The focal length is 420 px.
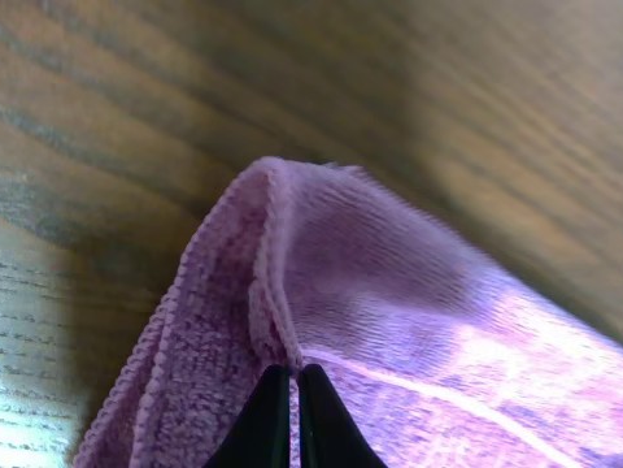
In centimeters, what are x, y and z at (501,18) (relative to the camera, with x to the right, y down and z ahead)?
(6.2, -7.1, 14.1)

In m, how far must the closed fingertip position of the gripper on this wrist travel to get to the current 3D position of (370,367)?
0.039

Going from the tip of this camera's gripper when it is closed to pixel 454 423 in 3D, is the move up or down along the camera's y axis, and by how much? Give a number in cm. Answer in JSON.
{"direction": "down", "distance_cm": 3.2}

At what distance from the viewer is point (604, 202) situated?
7.15 inches

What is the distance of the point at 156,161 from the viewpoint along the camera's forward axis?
9.7 centimetres

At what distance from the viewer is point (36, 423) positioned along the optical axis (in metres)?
0.092

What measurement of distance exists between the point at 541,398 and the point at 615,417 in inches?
2.21

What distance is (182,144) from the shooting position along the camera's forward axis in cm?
9.9

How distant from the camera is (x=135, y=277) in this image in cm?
9.8

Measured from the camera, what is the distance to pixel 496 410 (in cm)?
15.8

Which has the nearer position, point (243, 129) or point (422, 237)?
point (243, 129)

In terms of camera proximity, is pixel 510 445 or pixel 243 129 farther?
pixel 510 445

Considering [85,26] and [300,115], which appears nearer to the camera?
[85,26]

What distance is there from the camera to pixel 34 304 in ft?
0.292

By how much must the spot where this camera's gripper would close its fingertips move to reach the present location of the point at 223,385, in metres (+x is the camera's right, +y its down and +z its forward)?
(-0.015, 0.003, 0.007)

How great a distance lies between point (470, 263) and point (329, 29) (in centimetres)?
8.5

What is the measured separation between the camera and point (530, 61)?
150 millimetres

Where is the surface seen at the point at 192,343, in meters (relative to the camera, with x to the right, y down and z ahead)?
(-0.029, 0.027, 0.100)

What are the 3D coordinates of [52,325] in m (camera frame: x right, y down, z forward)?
(-0.059, 0.021, 0.091)

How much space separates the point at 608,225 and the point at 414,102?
11.6cm

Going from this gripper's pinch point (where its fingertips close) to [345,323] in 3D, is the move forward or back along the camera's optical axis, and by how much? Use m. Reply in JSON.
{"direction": "forward", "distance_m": 0.025}

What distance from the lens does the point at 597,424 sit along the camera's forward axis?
0.192m

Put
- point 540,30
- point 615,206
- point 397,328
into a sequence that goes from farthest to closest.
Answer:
point 615,206 → point 540,30 → point 397,328

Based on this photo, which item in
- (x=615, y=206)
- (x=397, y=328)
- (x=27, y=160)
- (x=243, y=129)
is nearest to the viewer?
(x=27, y=160)

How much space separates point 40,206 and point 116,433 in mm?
55

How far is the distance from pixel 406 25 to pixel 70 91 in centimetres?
9.3
